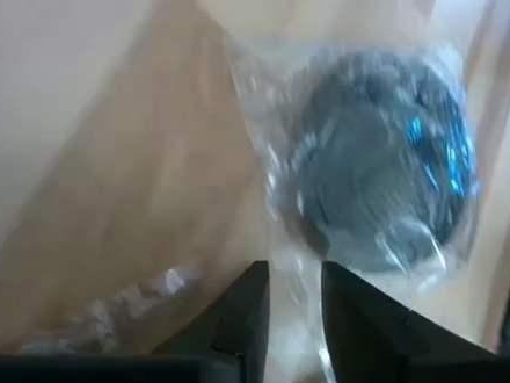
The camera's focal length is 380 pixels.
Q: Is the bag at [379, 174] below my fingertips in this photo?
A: No.
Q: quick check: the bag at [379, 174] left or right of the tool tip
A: With respect to the fingers, the bag at [379, 174] is located on the right.
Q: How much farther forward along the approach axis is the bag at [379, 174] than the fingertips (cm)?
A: The gripper's remaining advance to be level with the bag at [379, 174] is 3.3 centimetres.
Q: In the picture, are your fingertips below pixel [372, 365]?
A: No.
